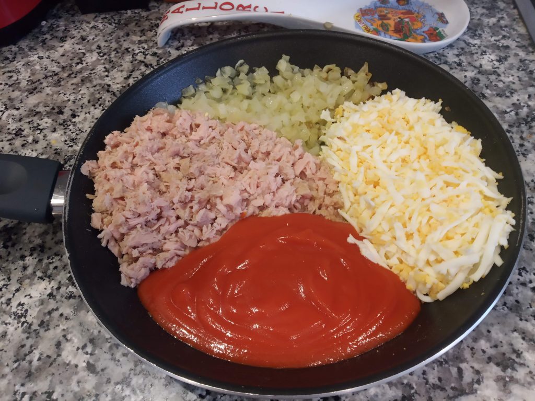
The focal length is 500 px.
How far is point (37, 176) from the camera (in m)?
0.302
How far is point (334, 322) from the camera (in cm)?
27.3
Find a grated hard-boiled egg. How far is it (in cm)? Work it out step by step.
Position in the image: (417, 192)
Edges: (352, 104), (477, 279)
Span in the image = sqrt((477 - 352)^2 + (279 - 104)^2) = 215 px
Real span: about 13.5 cm
Depth = focal length * real span / span in the image = 500 * 13.5 / 215 = 31.4 cm
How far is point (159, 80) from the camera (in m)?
0.360
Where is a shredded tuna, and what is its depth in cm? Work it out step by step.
Position in the image: (195, 185)
Edges: (94, 203), (323, 164)
Span in the image = sqrt((323 - 94)^2 + (203 - 164)^2) = 232 px
Real span: about 14.9 cm
Depth = focal length * real span / span in the image = 500 * 14.9 / 232 = 32.1 cm
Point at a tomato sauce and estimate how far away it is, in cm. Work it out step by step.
Position in the image: (279, 295)
Edges: (138, 293), (418, 301)
Span in the image = sqrt((418 - 138)^2 + (301 - 293)^2) = 280 px
Real span: about 15.9 cm
Depth = focal length * real span / span in the image = 500 * 15.9 / 280 = 28.4 cm
